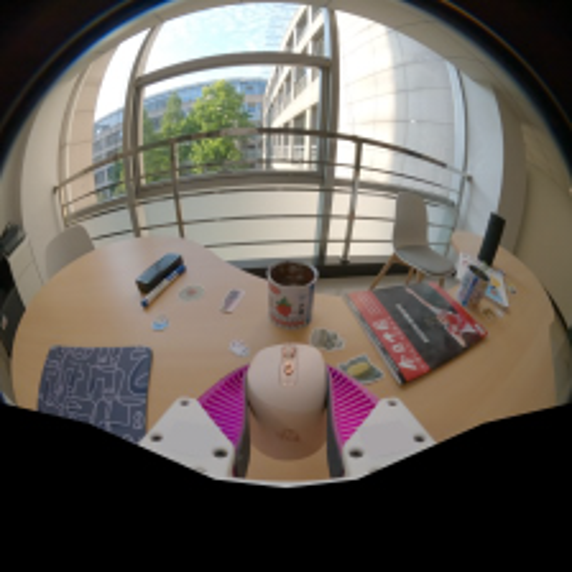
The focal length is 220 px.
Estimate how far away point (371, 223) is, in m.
1.745
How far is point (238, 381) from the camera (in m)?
0.124
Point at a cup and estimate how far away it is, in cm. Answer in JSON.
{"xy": [282, 287], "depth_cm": 31.1}
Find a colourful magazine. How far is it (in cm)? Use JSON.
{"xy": [417, 328], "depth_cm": 34.5}
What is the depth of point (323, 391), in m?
0.120
